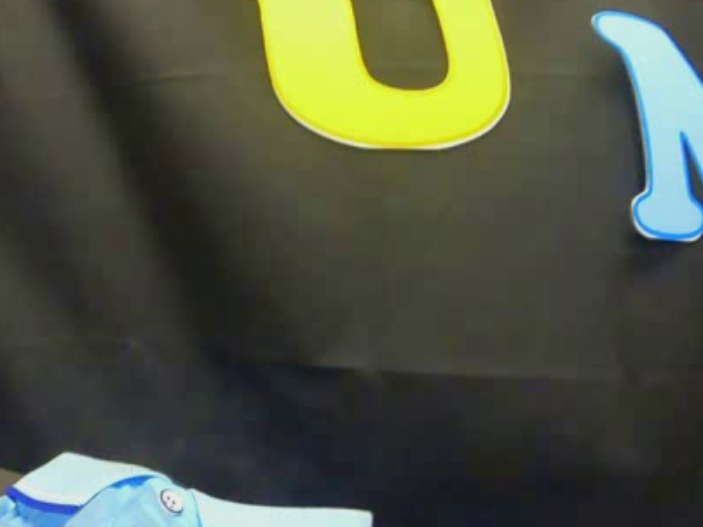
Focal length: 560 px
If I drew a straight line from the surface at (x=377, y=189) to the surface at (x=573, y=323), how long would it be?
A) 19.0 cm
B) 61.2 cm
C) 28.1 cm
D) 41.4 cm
C

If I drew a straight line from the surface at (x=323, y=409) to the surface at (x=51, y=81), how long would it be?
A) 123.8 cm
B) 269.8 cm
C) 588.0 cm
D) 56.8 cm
D

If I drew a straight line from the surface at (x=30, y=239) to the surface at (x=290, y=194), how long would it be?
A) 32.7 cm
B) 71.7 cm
A

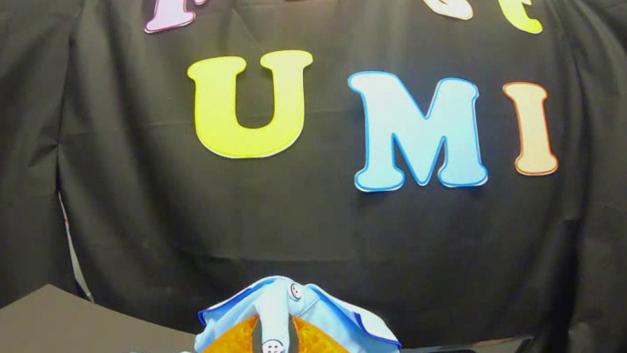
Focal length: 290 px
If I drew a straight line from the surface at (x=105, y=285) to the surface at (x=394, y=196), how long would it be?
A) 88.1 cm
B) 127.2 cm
A

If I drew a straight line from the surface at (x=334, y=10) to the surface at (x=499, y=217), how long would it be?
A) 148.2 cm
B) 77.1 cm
B

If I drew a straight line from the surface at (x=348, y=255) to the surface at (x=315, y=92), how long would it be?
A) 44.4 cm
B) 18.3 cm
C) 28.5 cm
A

